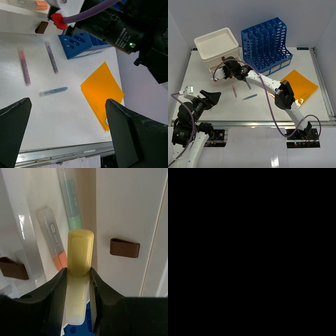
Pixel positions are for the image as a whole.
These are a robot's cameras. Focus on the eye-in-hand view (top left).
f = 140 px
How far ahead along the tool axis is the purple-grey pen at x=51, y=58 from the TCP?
30.7cm
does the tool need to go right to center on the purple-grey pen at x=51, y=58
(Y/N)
N
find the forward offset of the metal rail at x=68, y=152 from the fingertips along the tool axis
3.4cm
